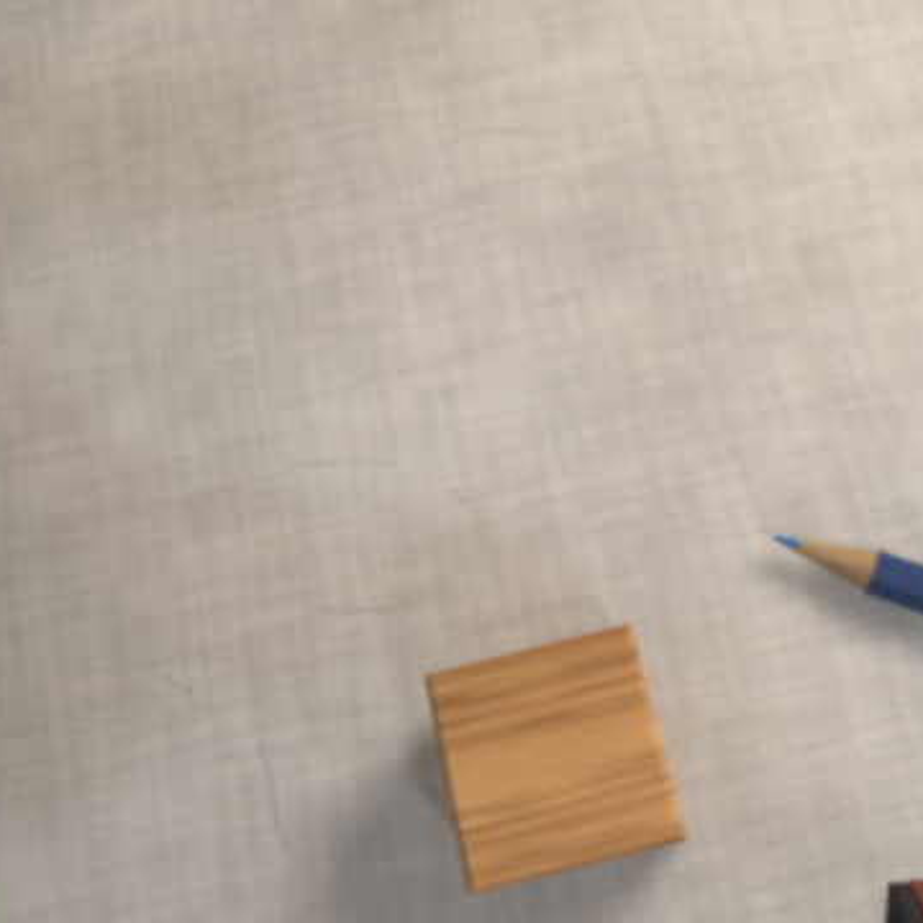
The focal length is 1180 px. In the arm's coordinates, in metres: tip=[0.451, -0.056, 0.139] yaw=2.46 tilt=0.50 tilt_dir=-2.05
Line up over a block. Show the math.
Block: at (552, 760)
Where the gripper would land: (523, 875)
Offset right in the image ≈ 0.004 m
Offset up in the image ≈ 0.017 m
Image right, in the arm's axes = (cos(yaw), sin(yaw)) = (cos(2.46), sin(2.46)) = (-0.777, 0.630)
Image up, in the arm's axes = (-sin(yaw), cos(yaw)) = (-0.630, -0.777)
Move = offset right × image right + offset up × image up = 0.004 × (-0.777, 0.630) + 0.017 × (-0.630, -0.777) = (-0.014, -0.011) m
New position = tip + move = (0.451, -0.056) + (-0.014, -0.011) = (0.437, -0.067) m
Distance to move = √((-0.014)² + (-0.011)²) = 0.018 m
Already lined up (within 0.02 m)? 0.018 < 0.02, so yes
